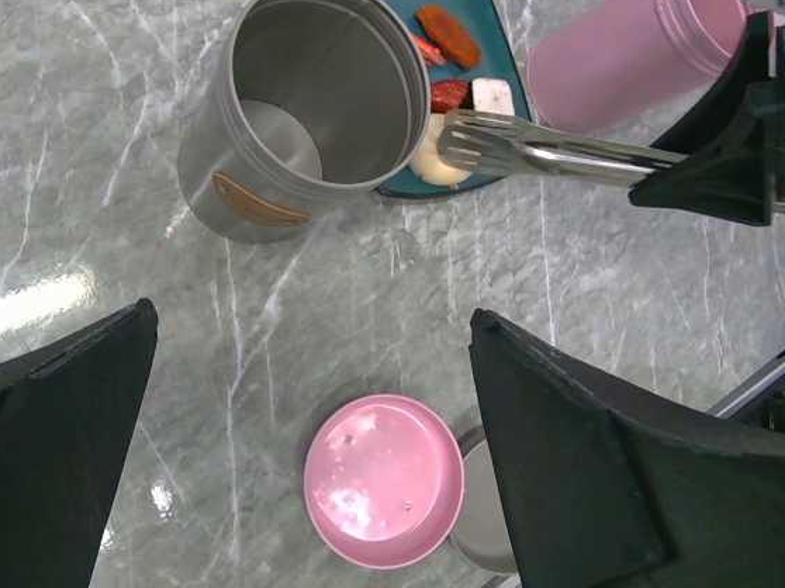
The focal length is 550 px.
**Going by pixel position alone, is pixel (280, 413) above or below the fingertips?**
below

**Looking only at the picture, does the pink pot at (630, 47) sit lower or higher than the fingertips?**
higher

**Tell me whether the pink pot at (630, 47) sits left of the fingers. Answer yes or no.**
no

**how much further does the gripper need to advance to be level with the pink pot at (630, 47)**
12.3 inches

